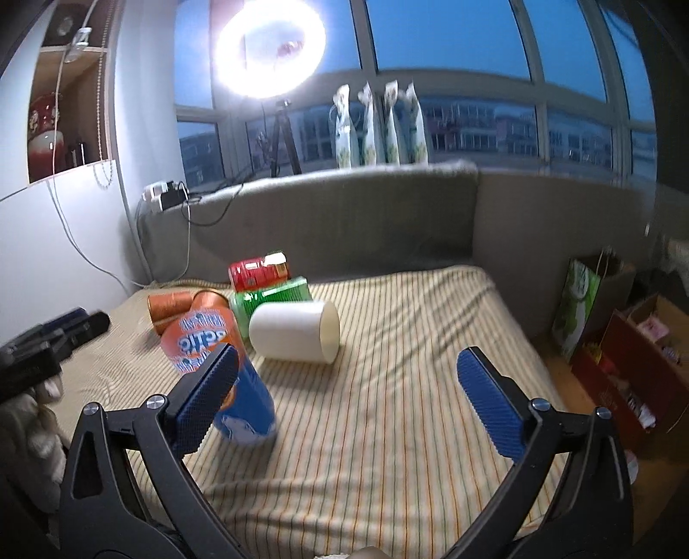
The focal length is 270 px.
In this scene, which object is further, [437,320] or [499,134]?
[499,134]

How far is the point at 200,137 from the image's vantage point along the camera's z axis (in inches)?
38.70

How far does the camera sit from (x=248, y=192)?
19.50 inches

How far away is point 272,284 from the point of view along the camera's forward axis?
40.3 centimetres

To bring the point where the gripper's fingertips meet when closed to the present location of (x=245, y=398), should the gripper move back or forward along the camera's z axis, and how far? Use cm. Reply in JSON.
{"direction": "forward", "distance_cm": 4.8}

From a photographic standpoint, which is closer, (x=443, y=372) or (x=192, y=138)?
(x=443, y=372)

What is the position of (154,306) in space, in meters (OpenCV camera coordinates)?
(-0.319, 0.058, 0.357)

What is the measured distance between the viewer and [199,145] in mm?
985

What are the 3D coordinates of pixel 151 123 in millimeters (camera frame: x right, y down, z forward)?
(-634, -487, 588)

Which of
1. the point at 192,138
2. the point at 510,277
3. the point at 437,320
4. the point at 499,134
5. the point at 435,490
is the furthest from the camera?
the point at 499,134

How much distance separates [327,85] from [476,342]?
1.219 metres

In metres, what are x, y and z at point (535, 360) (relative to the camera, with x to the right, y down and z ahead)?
(0.215, 0.100, 0.232)

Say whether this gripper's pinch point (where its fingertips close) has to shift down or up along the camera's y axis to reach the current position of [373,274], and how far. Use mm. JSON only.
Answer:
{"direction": "up", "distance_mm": 33}

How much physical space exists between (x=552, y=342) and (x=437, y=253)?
1.388 feet

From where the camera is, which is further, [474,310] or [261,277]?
[261,277]

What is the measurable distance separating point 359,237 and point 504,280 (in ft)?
1.090

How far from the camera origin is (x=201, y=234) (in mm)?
537

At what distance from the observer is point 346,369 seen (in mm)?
287

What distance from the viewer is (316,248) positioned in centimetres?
52.4

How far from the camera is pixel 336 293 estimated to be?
443 millimetres

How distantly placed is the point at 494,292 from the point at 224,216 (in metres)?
0.537

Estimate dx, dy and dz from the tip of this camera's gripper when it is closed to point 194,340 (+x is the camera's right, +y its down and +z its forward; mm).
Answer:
(-108, 12, 33)

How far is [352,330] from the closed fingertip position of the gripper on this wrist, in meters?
0.227

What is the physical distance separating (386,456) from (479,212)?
17.51 inches

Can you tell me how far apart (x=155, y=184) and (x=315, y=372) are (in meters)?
0.627

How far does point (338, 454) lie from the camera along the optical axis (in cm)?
18.7

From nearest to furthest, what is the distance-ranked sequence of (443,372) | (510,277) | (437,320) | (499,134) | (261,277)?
(443,372), (437,320), (261,277), (510,277), (499,134)
